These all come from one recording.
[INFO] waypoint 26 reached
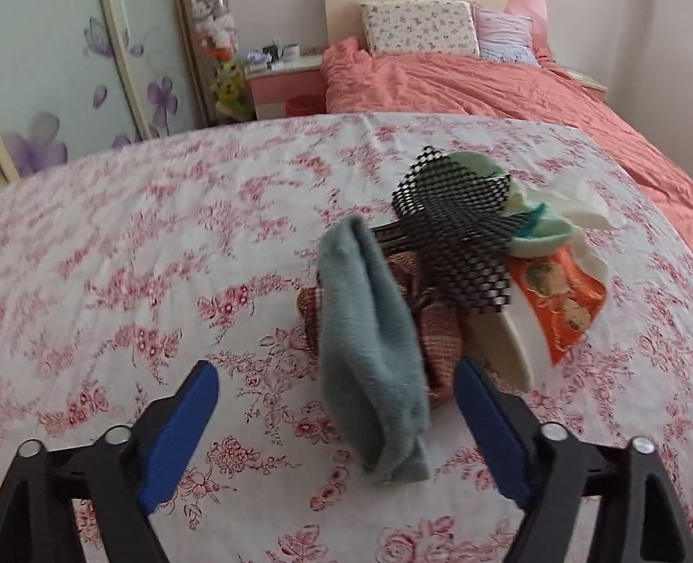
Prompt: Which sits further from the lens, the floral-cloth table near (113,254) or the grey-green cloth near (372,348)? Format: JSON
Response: {"result": "floral-cloth table"}

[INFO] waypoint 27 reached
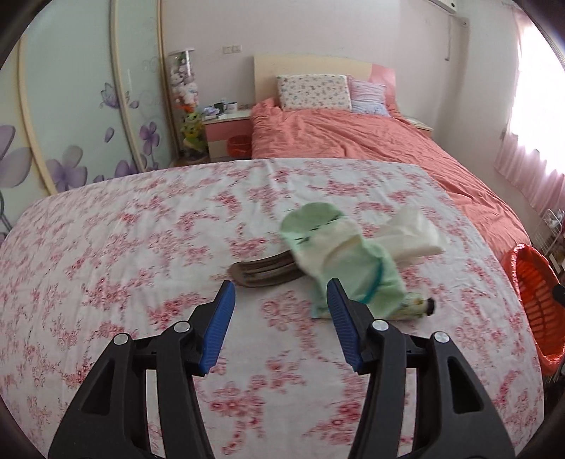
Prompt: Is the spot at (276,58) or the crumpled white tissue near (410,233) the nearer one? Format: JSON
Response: {"result": "crumpled white tissue near (410,233)"}

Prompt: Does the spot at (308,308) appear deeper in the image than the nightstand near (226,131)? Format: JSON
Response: {"result": false}

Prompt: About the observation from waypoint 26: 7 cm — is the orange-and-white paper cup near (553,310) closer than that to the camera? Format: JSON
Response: {"result": false}

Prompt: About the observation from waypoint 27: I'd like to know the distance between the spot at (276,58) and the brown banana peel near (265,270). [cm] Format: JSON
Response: {"result_cm": 212.5}

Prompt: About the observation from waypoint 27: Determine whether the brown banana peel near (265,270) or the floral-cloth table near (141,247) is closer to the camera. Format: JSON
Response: {"result": "brown banana peel"}

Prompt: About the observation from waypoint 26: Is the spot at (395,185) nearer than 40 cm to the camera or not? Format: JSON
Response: {"result": true}

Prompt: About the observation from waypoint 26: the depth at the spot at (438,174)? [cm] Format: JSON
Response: {"result_cm": 23.3}

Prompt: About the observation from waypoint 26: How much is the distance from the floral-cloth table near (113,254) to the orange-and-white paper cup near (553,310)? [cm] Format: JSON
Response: {"result_cm": 32.3}

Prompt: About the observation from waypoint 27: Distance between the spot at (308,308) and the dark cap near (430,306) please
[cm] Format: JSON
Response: {"result_cm": 11.5}

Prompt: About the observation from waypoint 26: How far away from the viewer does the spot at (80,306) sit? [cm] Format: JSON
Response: {"result_cm": 21.5}

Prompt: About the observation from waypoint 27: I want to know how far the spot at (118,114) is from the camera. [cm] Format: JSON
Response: {"result_cm": 98.1}

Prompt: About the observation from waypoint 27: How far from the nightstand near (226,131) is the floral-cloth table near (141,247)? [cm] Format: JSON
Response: {"result_cm": 174.8}

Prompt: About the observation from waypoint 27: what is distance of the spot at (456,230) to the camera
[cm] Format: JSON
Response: {"result_cm": 25.6}

